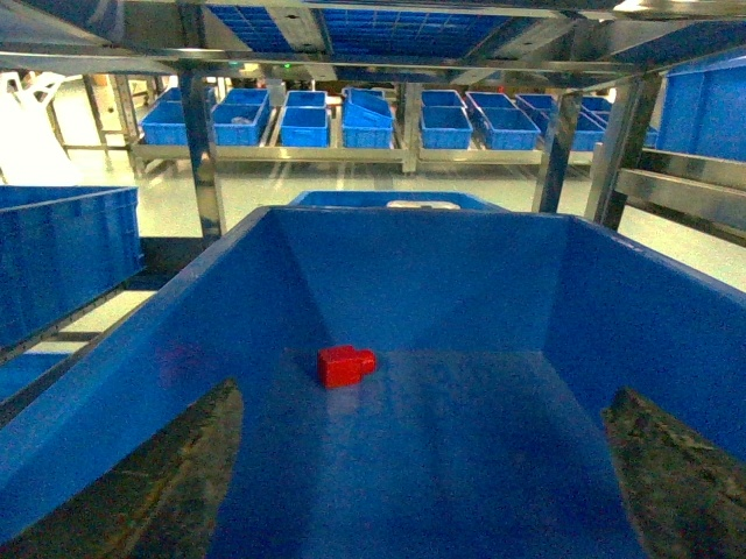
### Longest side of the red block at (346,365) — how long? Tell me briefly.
From one end to the other, the red block at (346,365) is roughly 0.061 metres.

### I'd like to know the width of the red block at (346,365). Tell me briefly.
For the red block at (346,365), the width is 0.041 metres.

